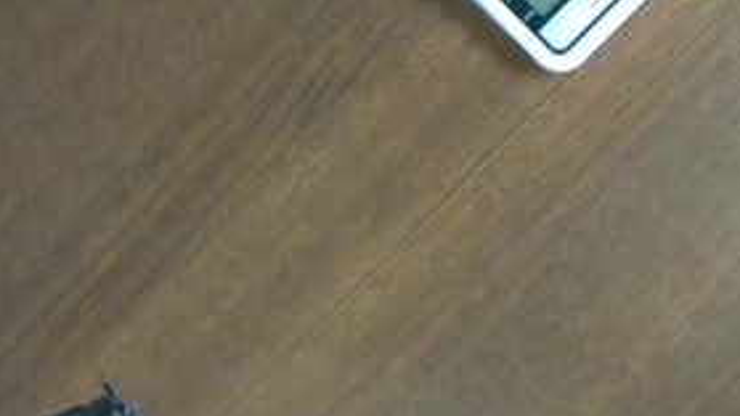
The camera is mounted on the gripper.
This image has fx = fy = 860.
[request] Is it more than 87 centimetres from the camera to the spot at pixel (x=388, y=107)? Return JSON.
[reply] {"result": false}
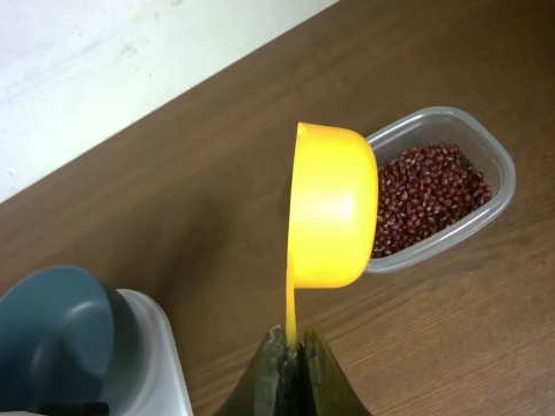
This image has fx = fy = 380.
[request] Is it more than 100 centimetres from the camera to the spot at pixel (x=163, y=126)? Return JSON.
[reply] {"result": false}
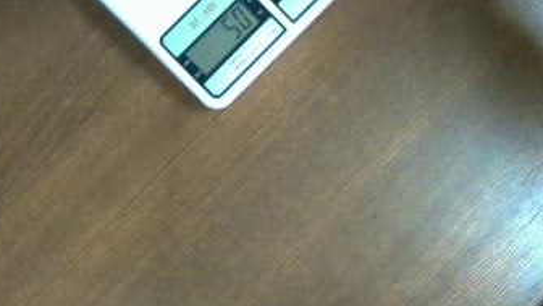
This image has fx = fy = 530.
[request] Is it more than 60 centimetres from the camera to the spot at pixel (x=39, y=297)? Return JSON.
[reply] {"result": false}
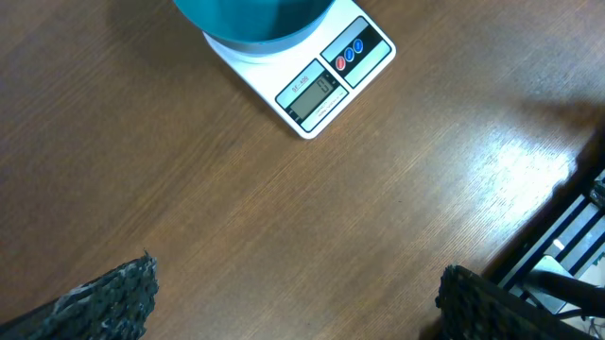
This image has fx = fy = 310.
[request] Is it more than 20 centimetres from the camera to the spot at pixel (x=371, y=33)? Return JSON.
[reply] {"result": true}
